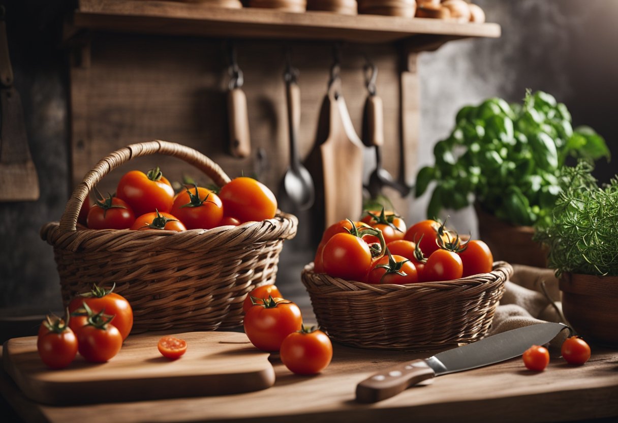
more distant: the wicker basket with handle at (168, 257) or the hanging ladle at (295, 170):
the hanging ladle
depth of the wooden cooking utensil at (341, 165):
6.3 ft
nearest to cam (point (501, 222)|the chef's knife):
the chef's knife
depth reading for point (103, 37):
5.8 ft
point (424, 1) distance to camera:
6.0 ft
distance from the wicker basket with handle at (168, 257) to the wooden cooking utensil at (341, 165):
2.3 ft
